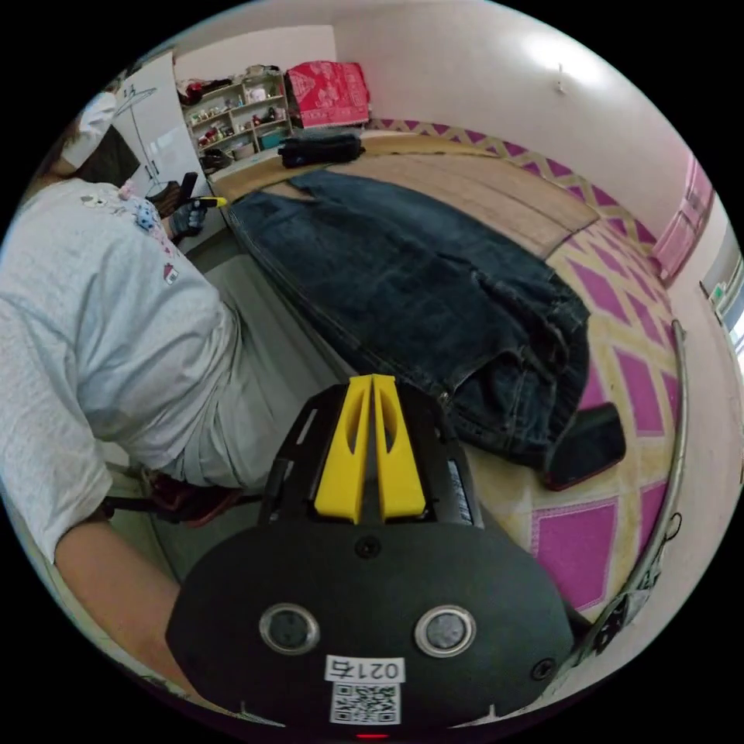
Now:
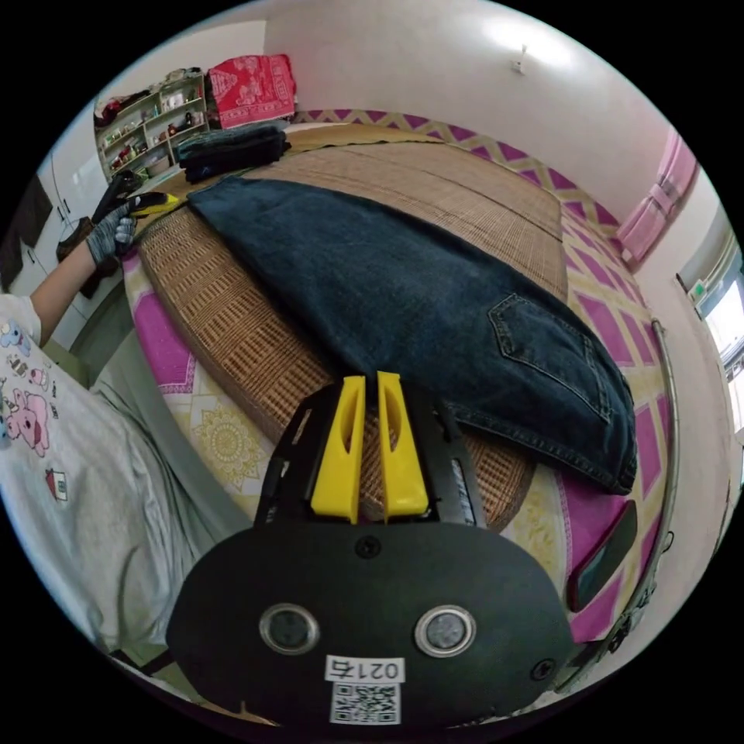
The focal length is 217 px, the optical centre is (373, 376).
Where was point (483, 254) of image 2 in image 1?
[474, 218]
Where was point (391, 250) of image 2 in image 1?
[412, 211]
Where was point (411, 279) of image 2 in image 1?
[418, 222]
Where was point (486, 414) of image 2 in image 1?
[437, 264]
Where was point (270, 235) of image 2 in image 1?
[344, 201]
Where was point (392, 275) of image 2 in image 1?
[407, 220]
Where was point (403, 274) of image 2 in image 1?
[414, 220]
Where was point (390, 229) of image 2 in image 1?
[416, 203]
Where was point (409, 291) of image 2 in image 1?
[414, 225]
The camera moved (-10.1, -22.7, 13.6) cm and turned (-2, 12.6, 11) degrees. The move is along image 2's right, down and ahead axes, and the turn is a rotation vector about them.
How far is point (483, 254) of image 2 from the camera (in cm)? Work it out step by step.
In image 1: (474, 218)
Lens distortion: too large to triangulate
Depth by eye ~ 28.4 cm
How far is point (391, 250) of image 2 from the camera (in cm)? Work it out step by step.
In image 1: (412, 211)
Lens distortion: too large to triangulate
Depth by eye ~ 26.9 cm
